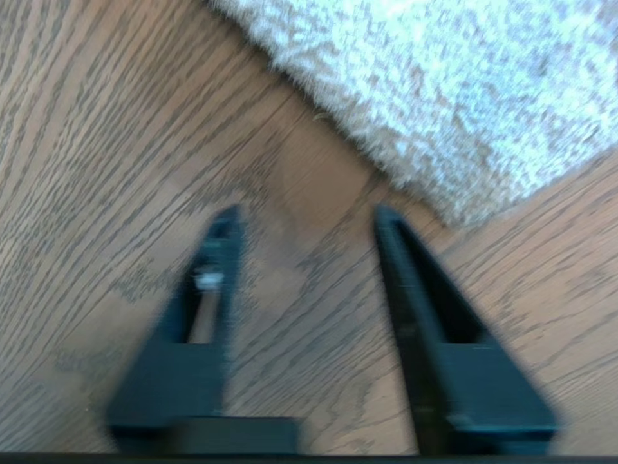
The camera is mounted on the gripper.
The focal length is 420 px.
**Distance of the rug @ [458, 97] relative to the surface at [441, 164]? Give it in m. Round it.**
0.03

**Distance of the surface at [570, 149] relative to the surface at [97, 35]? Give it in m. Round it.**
0.21

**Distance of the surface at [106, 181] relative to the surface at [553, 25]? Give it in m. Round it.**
0.20

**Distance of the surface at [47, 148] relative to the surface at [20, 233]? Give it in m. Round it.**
0.06

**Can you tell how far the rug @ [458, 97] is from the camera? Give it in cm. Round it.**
16

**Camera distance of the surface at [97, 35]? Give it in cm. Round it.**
16

